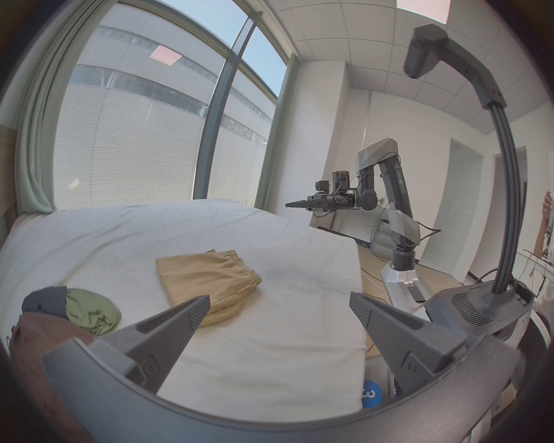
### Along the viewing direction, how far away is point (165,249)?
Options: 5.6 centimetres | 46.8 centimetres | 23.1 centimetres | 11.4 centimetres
46.8 centimetres

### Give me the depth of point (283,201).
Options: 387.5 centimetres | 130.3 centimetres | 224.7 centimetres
224.7 centimetres

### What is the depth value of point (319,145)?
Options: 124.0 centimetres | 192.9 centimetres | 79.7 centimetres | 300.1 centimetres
192.9 centimetres

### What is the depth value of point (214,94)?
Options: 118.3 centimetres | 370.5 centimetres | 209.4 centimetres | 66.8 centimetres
118.3 centimetres

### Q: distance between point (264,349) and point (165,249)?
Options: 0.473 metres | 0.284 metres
0.473 metres

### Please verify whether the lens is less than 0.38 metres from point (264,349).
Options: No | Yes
Yes

